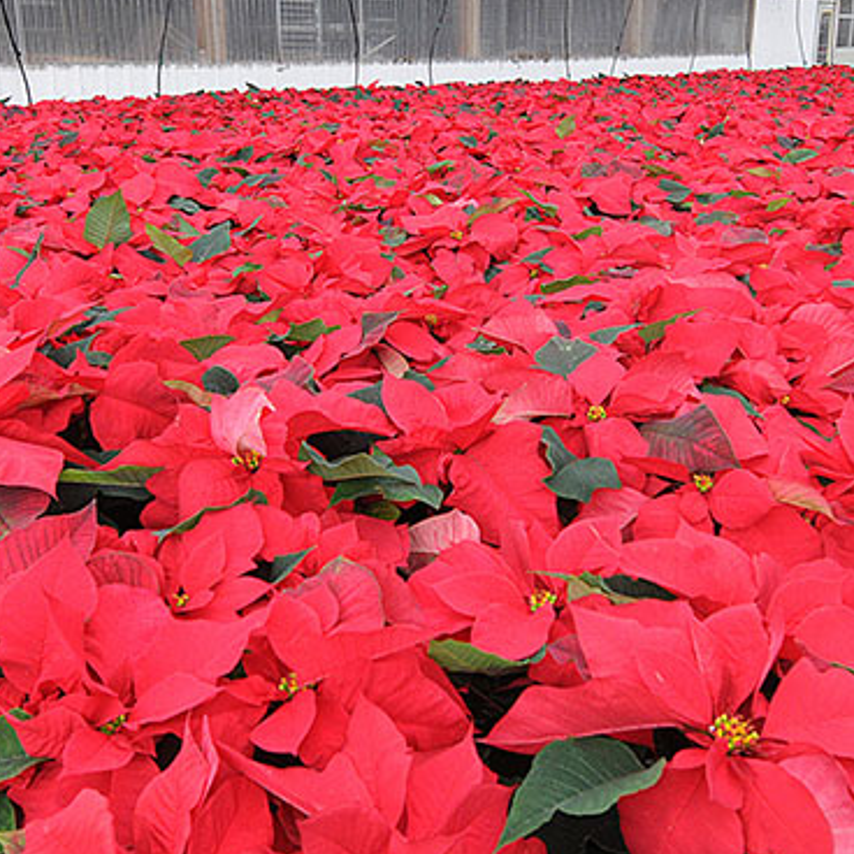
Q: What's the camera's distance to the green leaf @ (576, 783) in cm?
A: I'd say 78.2 cm.
